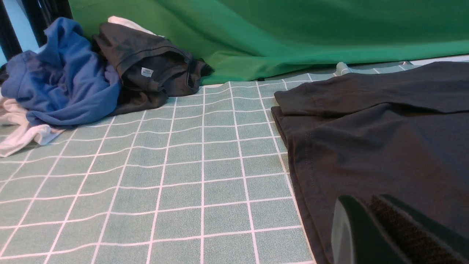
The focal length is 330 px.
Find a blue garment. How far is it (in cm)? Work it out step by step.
Location: (62, 83)
Edges: (26, 115), (97, 54)
Span in the image = sqrt((97 - 26)**2 + (115 - 54)**2) = 94 px
Physical span ~ 14.3 cm
Depth = focal length * physical span / span in the image = 330 * 14.3 / 94 = 50.2 cm
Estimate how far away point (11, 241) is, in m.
0.33
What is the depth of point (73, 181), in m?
0.40
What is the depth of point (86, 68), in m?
0.53
